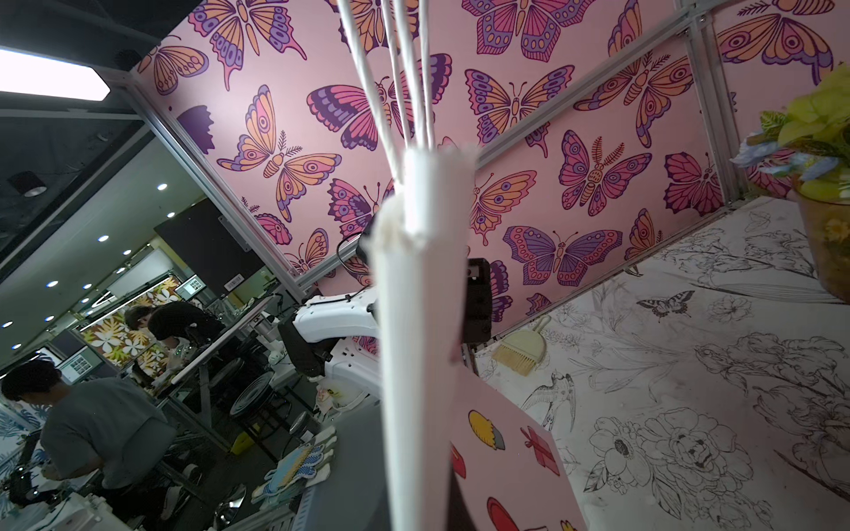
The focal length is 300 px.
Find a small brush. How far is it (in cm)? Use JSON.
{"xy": [519, 349], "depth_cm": 70.2}
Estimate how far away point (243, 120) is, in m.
0.662
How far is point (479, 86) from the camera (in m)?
0.640
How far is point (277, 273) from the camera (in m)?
0.759
